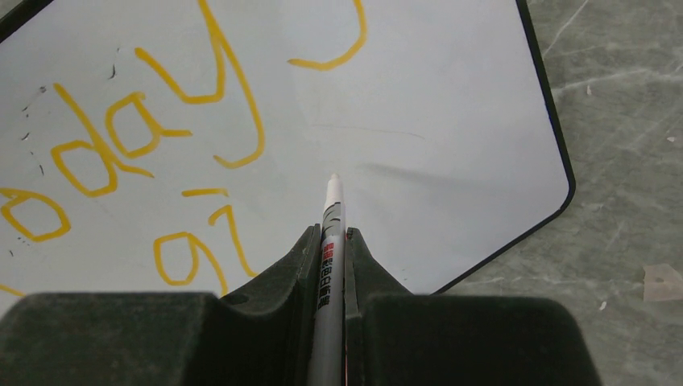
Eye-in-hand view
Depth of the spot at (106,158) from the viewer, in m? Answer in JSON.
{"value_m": 0.178}
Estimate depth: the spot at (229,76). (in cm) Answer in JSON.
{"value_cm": 17.4}
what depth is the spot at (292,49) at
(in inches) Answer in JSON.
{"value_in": 6.9}
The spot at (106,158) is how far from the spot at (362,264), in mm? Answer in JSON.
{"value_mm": 155}
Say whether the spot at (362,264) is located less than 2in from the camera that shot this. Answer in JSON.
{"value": false}
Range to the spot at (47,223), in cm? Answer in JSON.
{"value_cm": 18.6}
